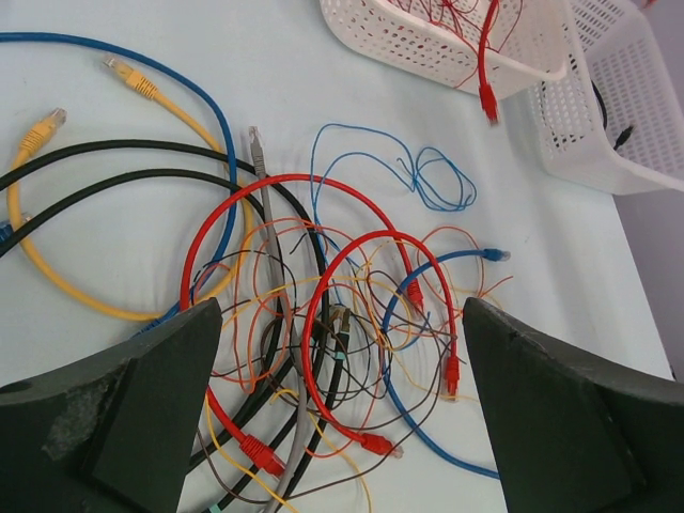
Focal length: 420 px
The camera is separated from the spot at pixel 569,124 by 55.1 centimetres.
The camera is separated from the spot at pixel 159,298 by 30.4 centimetres.
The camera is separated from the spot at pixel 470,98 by 56.1 centimetres.
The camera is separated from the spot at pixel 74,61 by 32.1 centimetres.
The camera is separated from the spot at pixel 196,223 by 33.2 centimetres.
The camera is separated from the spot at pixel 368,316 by 38.4 centimetres.
